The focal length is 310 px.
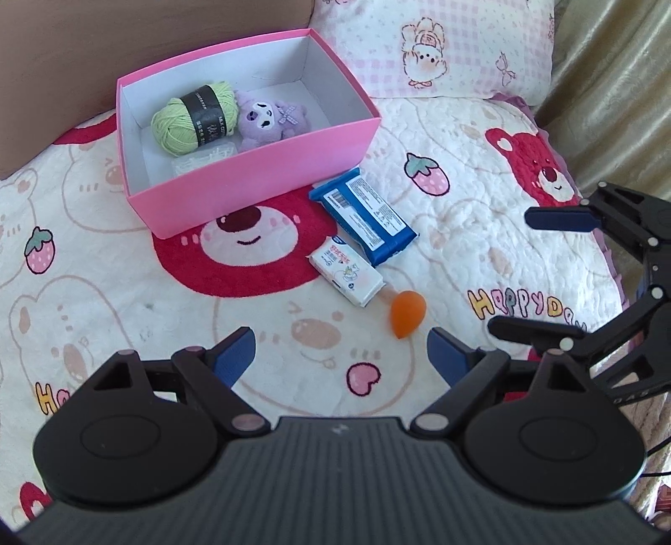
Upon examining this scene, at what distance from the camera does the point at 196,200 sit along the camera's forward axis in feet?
0.988

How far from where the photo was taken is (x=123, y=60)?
30.8cm

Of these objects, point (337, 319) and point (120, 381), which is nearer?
point (120, 381)

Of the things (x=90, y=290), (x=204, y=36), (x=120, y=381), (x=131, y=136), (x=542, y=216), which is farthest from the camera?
(x=204, y=36)

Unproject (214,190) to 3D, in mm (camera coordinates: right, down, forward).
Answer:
(-128, -71, 301)

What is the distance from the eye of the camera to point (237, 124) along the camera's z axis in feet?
1.242

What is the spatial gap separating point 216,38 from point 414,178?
372 millimetres

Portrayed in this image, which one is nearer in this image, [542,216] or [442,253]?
[542,216]

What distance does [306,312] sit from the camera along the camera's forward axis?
1.104 feet

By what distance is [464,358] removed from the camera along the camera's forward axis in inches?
3.99

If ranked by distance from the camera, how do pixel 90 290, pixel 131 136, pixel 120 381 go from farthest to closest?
pixel 131 136, pixel 90 290, pixel 120 381

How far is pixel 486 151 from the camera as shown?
0.488 meters

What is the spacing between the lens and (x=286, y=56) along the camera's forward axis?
394 mm

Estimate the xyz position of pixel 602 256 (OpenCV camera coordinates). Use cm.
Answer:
(52.0, -0.3, 45.4)

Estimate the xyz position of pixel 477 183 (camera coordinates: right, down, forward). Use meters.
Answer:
(0.222, -0.119, 0.456)

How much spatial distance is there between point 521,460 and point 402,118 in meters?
0.512

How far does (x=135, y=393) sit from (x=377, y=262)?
12.34 inches

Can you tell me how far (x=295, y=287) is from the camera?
345 mm

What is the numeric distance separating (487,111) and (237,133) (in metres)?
0.482

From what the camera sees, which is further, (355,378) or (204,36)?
(204,36)

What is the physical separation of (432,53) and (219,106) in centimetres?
37.1

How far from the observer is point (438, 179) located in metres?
0.439

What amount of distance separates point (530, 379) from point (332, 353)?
0.841 ft
